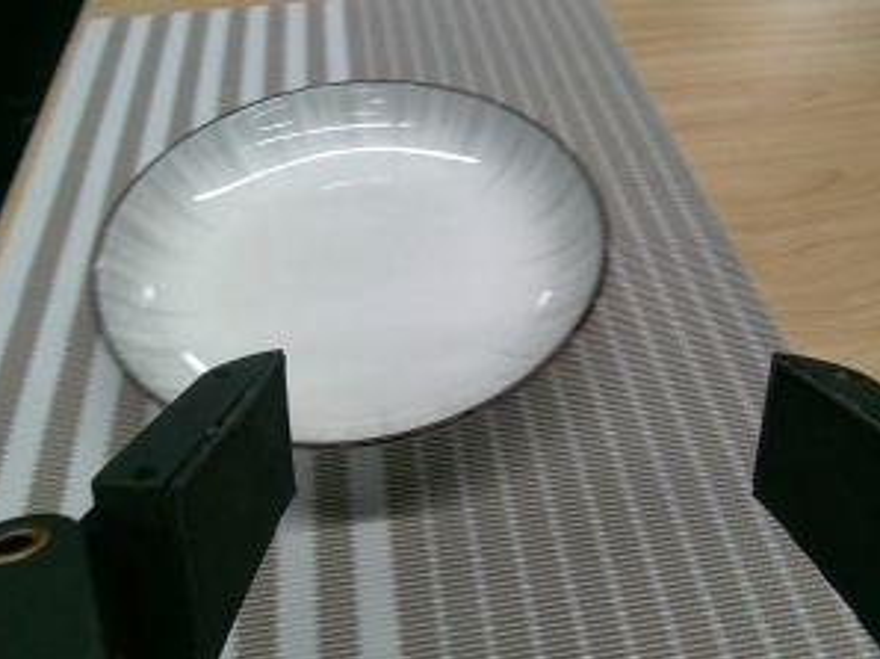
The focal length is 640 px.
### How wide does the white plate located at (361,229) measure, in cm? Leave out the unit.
17.4

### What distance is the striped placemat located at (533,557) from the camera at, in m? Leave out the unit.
0.189

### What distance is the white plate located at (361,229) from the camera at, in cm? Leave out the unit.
26.2

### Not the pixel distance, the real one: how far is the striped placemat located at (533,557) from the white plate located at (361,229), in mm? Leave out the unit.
147

